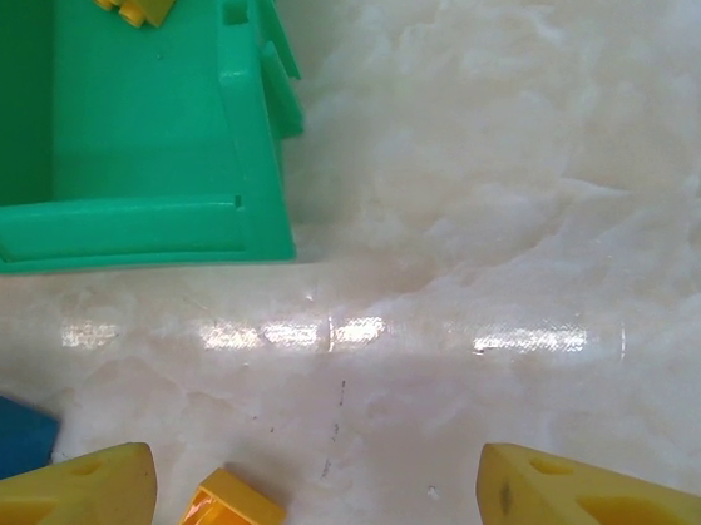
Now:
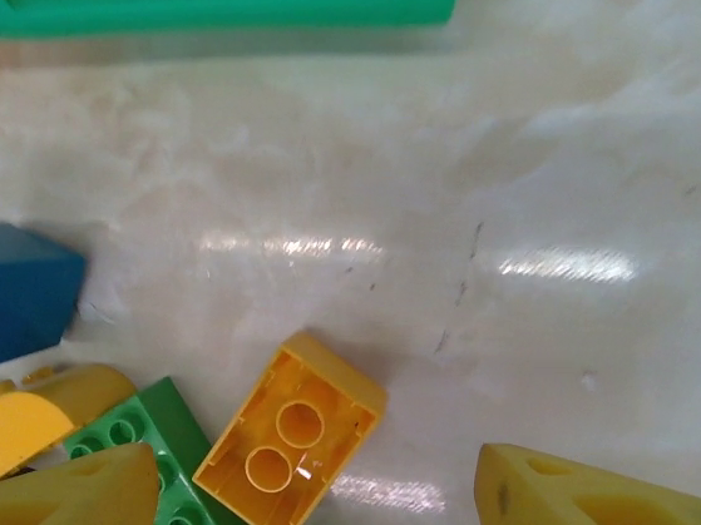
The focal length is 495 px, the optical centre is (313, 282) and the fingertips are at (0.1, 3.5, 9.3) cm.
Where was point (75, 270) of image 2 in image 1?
[49, 429]
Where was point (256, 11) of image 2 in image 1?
[169, 259]
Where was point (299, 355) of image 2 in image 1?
[213, 492]
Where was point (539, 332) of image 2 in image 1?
[394, 459]
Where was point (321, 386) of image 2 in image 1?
[231, 515]
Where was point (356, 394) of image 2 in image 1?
[257, 519]
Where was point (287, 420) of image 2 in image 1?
out of view
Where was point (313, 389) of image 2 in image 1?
[225, 517]
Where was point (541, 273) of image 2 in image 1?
[390, 415]
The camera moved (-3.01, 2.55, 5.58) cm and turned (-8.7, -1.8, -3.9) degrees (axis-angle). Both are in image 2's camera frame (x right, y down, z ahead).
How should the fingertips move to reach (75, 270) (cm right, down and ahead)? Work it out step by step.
Same point in image 1: (49, 429)
Lens distortion: small
Corrected for the turn = (49, 429) rotated by (8.7, 1.8, 3.9) degrees = (70, 332)
Parallax in y = 332 − 270 = 62 px
Pixels from centre = 332 − 282 = 50 px
Depth = (focal length × move down − pixels from centre × move ahead) / parallax = (495 × 2.55 − 50 × 5.58) / 62 = (1262.25 − 279) / 62 = 983.25 / 62 = 15.9 cm
Right of the camera = (x − centre x) × depth / focal length = (75 − 313) × 15.9 / 495 = -7.6 cm
Down from the camera = (y − centre y) × depth / focal length = (270 − 282) × 15.9 / 495 = -0.4 cm
From the fingertips = (right, down, depth) − fingertips = (-7.6, -0.4, 15.9) − (0.1, 3.5, 9.3) = (-7.7, -3.9, 6.6) cm
Between the fingers? no
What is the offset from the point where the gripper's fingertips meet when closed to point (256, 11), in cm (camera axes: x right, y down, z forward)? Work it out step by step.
Same point in image 1: (169, 259)
Lens distortion: small
Corrected for the turn = (169, 259) rotated by (8.7, 1.8, 3.9) degrees = (187, 174)
Parallax in y = 174 − 11 = 163 px
Pixels from centre = 174 − 282 = -108 px
Depth = (focal length × move down − pixels from centre × move ahead) / parallax = (495 × 2.55 − (-108) × 5.58) / 163 = (1262.25 − (-602.64)) / 163 = 1864.89 / 163 = 11.4 cm
Right of the camera = (x − centre x) × depth / focal length = (256 − 313) × 11.4 / 495 = -1.3 cm
Down from the camera = (y − centre y) × depth / focal length = (11 − 282) × 11.4 / 495 = -6.2 cm
From the fingertips = (right, down, depth) − fingertips = (-1.3, -6.2, 11.4) − (0.1, 3.5, 9.3) = (-1.4, -9.7, 2.1) cm
Between the fingers? no
